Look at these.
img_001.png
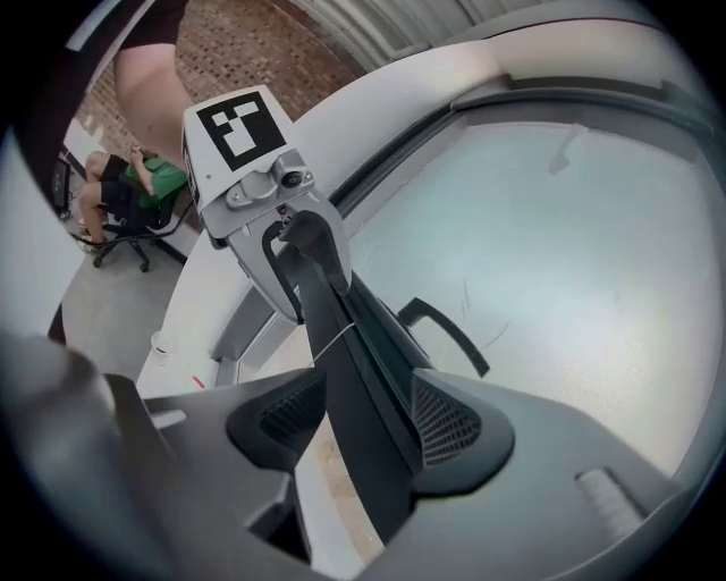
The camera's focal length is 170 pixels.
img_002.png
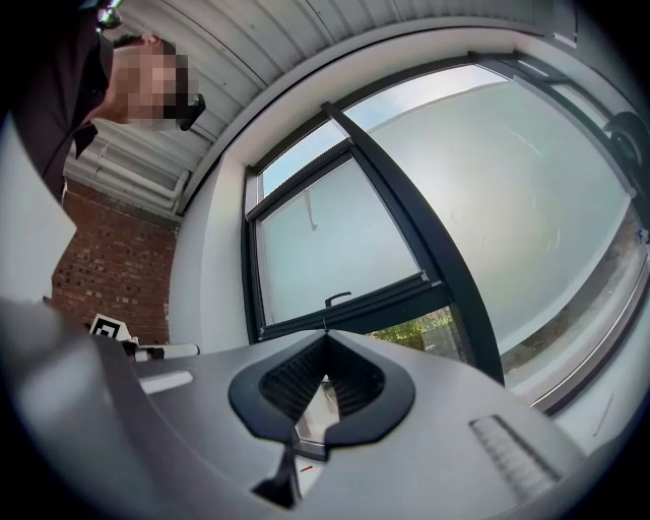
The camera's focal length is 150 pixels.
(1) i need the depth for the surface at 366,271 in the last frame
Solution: ~0.59 metres.
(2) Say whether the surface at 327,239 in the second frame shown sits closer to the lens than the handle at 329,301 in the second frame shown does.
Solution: No.
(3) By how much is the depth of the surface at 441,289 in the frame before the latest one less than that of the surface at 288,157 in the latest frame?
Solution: 0.92 metres.
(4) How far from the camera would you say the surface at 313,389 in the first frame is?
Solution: ~0.08 metres.
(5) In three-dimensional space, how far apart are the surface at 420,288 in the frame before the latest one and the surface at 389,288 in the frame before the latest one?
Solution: ~0.06 metres.
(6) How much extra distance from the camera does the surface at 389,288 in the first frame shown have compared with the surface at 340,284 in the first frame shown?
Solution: ~0.13 metres.
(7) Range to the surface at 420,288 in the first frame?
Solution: ~0.26 metres.
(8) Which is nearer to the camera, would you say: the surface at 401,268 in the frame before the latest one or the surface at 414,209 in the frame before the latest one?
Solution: The surface at 401,268 in the frame before the latest one.
